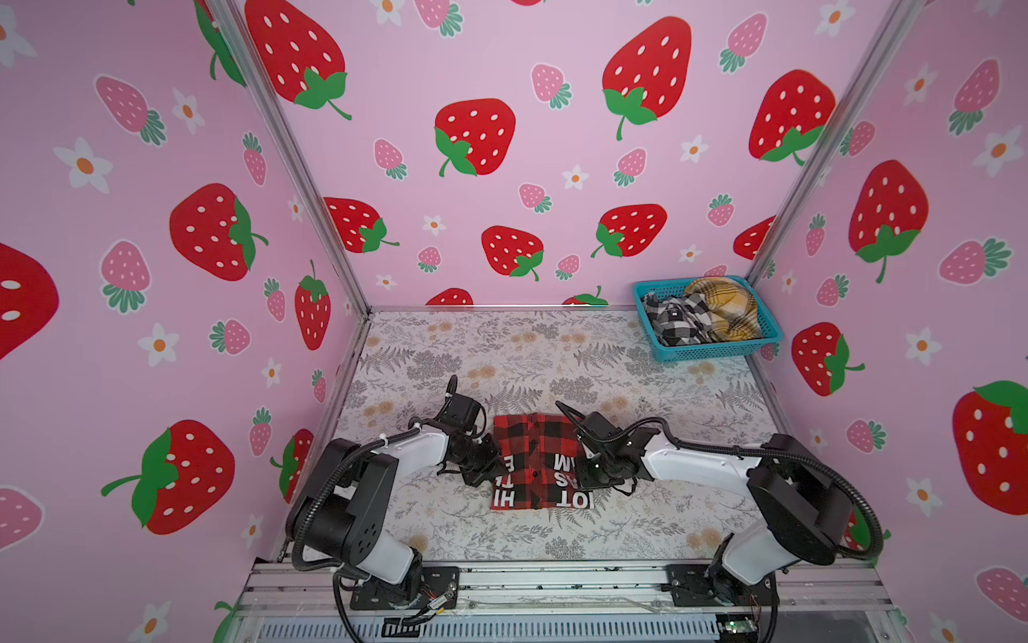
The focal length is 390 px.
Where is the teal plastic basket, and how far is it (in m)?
(771, 334), 1.063 m
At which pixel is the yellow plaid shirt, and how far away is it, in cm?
(732, 311), 108.4 cm
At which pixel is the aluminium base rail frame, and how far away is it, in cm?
(499, 601), 74.4 cm
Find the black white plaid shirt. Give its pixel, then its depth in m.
(685, 320), 1.074 m
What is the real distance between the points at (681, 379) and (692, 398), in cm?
6.1
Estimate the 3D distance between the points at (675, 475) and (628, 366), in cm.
52.8
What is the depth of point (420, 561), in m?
0.697
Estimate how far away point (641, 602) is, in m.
0.744
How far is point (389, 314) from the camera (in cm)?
122.3
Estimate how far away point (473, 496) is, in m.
0.868
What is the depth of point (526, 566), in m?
0.785
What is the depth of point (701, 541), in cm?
80.9
